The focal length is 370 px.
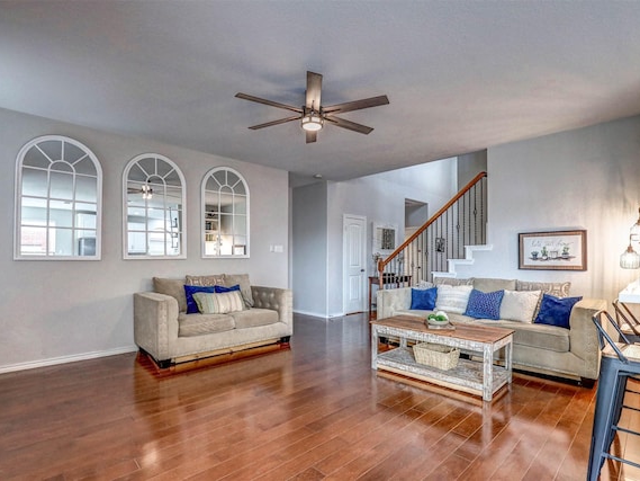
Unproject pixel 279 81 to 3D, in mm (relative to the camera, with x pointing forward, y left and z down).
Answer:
(3042, 336, -1321)

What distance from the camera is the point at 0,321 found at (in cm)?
368

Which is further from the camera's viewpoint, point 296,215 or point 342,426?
point 296,215

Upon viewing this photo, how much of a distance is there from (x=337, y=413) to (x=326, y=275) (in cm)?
431

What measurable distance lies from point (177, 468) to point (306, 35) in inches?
109

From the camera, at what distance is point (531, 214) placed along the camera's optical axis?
457 cm

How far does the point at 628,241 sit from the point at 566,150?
1.21 m

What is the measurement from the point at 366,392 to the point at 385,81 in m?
2.65

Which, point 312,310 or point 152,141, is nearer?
point 152,141

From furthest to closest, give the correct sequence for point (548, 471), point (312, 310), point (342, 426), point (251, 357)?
point (312, 310) > point (251, 357) > point (342, 426) > point (548, 471)

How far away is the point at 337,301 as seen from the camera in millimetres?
7159

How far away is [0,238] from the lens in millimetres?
3695

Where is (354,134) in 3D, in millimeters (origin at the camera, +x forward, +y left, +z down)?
(4373, -419, -1267)

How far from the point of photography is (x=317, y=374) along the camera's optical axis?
12.0 ft

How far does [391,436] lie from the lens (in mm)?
2414

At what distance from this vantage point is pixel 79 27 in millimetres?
2351

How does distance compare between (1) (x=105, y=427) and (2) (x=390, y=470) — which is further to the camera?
(1) (x=105, y=427)

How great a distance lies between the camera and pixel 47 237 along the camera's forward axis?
397cm

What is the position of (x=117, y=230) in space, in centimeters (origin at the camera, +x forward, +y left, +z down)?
(443, 245, -12)

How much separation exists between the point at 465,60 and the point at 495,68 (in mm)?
300

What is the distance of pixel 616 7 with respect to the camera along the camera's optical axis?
6.92ft

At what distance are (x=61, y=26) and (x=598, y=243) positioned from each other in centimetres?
527

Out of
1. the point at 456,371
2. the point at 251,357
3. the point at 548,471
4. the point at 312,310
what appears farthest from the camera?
the point at 312,310
